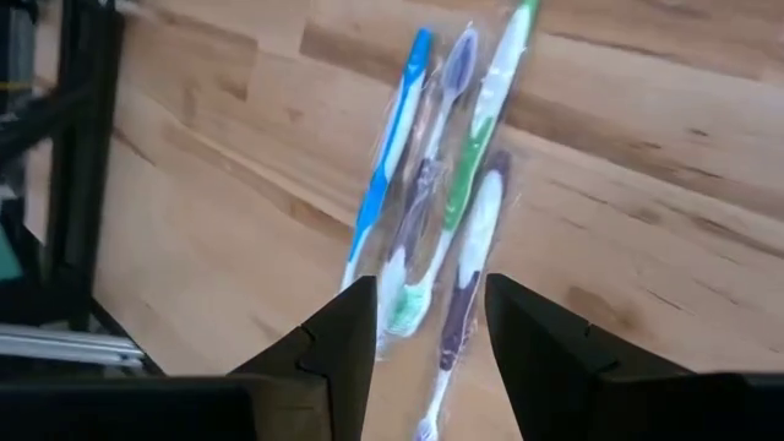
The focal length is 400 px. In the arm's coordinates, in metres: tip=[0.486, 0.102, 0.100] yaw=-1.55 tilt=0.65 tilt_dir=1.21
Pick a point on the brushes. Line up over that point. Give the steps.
Brushes: at (457, 317)
Going straight down, the gripper lands at: (543, 237)
Offset right in the picture ≈ -0.041 m
Offset up in the picture ≈ -0.046 m
Picture right, in the arm's axes = (cos(yaw), sin(yaw)) = (cos(-1.55), sin(-1.55)) = (0.021, -1.000)
Picture up, in the arm's axes = (-sin(yaw), cos(yaw)) = (1.000, 0.021)
Move = offset right × picture right + offset up × picture up = -0.041 × (0.021, -1.000) + (-0.046) × (1.000, 0.021) = (-0.047, 0.040) m
Goal = tip + move = (0.486, 0.102) + (-0.047, 0.040) = (0.439, 0.142) m
Distance to move = √((-0.047)² + 0.040²) = 0.062 m
Lined up before the move (within 0.02 m)? 0.062 ≥ 0.02, so no
